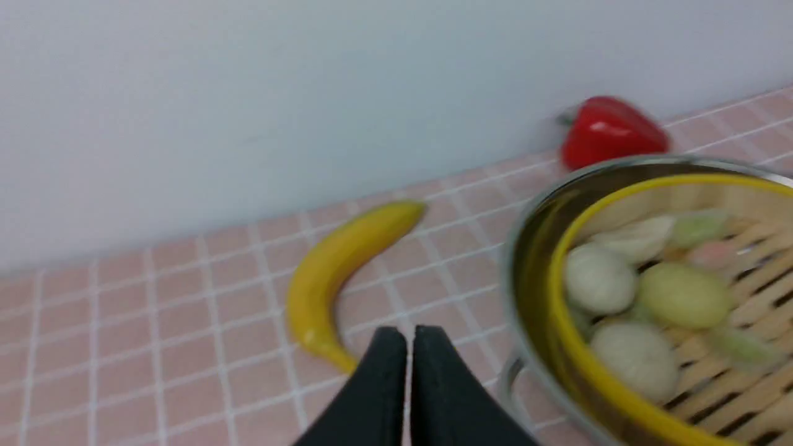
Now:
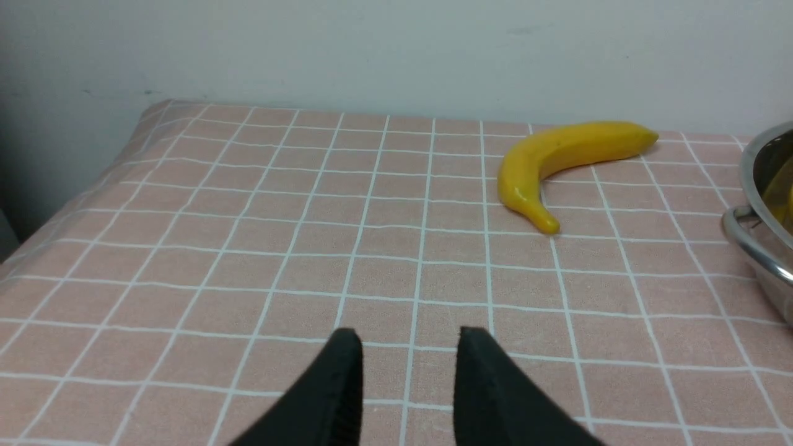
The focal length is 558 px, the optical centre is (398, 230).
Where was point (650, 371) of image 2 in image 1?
out of view
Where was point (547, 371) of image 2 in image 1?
out of view
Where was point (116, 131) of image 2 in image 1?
out of view
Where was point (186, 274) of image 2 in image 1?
out of view
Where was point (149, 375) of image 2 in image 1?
out of view
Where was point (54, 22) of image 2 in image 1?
out of view
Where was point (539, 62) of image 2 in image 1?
[297, 148]
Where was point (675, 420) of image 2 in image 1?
out of view
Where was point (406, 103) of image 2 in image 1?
[170, 221]
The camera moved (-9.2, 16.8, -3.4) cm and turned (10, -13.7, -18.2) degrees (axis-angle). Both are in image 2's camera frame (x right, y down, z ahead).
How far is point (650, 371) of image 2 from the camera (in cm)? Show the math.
In image 1: out of view, so can't triangulate
Depth ≈ 31.4 cm
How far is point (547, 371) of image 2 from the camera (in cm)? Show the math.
In image 1: out of view, so can't triangulate
Depth ≈ 31.2 cm
